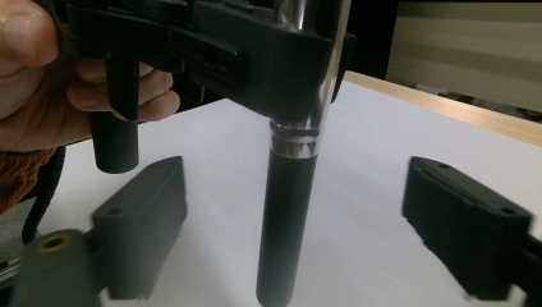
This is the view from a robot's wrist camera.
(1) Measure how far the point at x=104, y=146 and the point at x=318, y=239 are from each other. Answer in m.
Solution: 0.174 m
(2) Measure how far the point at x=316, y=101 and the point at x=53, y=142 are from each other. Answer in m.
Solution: 0.174 m
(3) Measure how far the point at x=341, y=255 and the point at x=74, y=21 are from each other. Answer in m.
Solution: 0.216 m
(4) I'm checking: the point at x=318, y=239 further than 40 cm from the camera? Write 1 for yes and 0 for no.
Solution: 0
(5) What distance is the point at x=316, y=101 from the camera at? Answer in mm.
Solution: 64 mm
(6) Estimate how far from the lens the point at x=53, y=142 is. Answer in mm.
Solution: 165 mm
